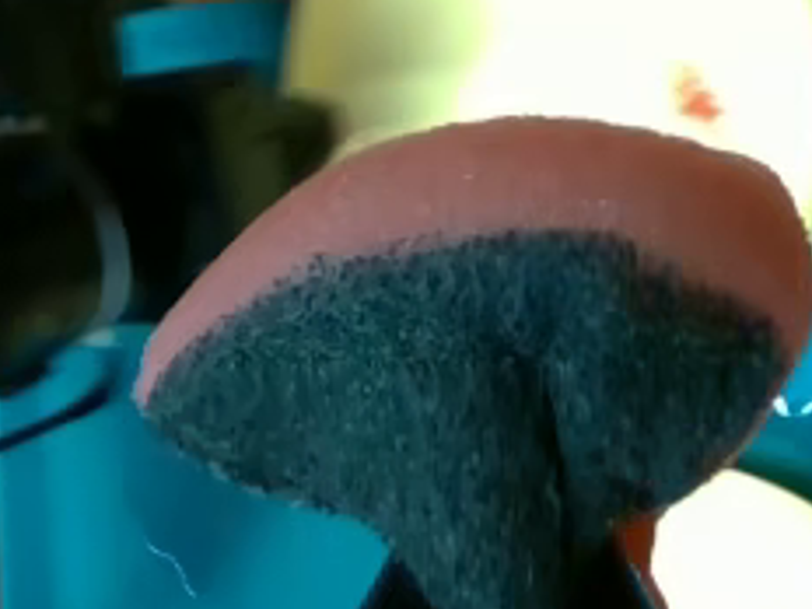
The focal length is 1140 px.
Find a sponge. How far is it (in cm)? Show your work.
Pixel: (481, 348)
Endpoints: (311, 182), (697, 484)
Size in the image = sqrt((697 - 311)**2 + (484 - 182)**2) = 490 px
Real size ~ 3.7 cm
Distance = focal length * real size / size in the image = 1140 * 3.7 / 490 = 8.6 cm
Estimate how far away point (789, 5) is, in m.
0.307
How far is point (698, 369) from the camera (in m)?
0.083
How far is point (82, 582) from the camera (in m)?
0.472
